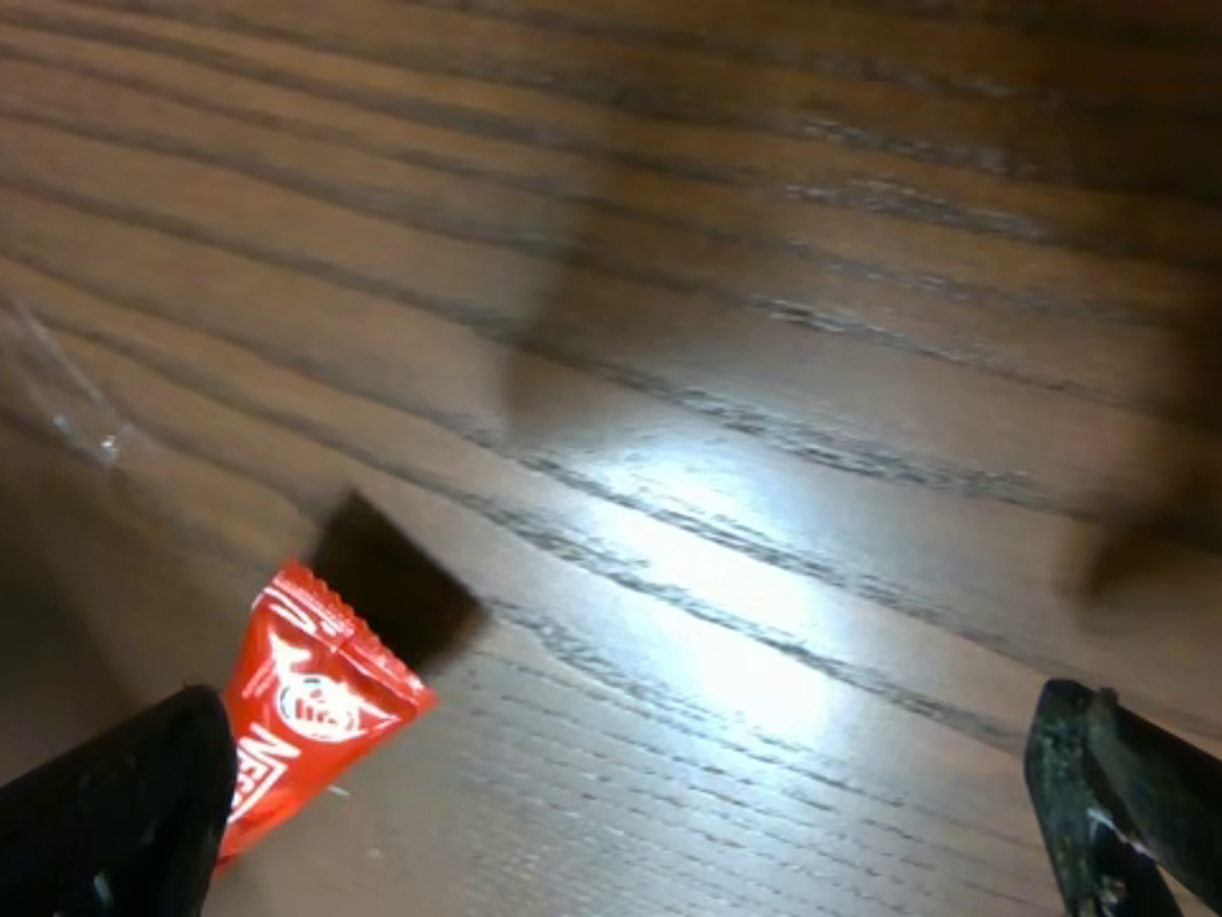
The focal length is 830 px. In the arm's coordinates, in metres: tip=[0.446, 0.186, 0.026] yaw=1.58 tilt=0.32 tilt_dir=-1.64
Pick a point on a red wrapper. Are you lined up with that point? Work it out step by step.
Red wrapper: pixel (322, 696)
Where the gripper would land: (689, 598)
Error right in the picture ≈ -0.059 m
Error up in the picture ≈ -0.022 m
Picture right, in the arm's axes = (cos(yaw), sin(yaw)) = (cos(1.58), sin(1.58)) = (-0.009, 1.000)
Picture up, in the arm's axes = (-sin(yaw), cos(yaw)) = (-1.000, -0.009)
Move = error right * picture right + error up * picture up = -0.059 * (-0.009, 1.000) + (-0.022) * (-1.000, -0.009) = (0.023, -0.059) m
Target = tip + move = (0.446, 0.186) + (0.023, -0.059) = (0.469, 0.127) m
Length of the move = sqrt(0.023^2 + (-0.059)^2) = 0.063 m
Lined up (within 0.02 m)? 0.063 >= 0.02, so no
